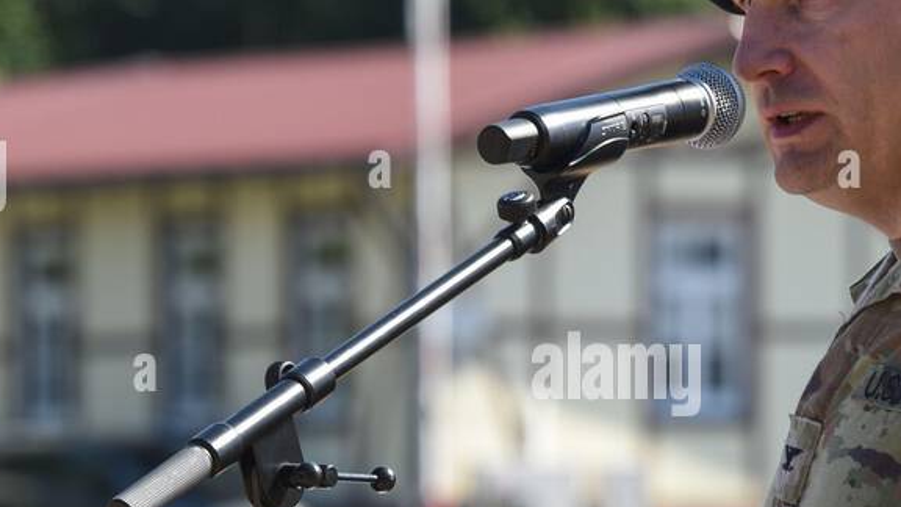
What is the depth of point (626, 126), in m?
3.049
